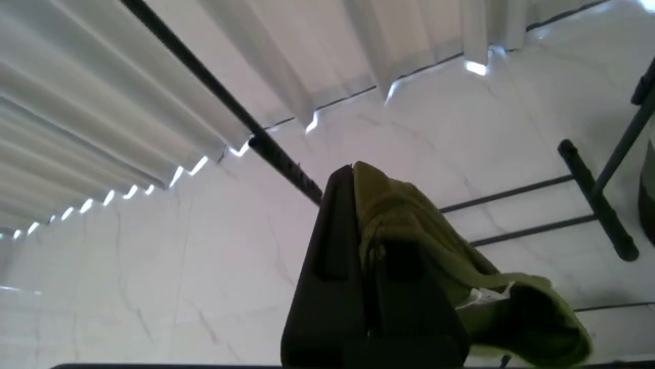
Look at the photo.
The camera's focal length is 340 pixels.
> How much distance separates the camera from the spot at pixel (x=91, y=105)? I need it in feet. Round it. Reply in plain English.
5 feet or so.
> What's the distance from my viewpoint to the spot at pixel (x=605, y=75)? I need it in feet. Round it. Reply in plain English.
It's about 4 feet away.
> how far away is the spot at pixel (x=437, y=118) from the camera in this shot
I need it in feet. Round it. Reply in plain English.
Looks like 4 feet.
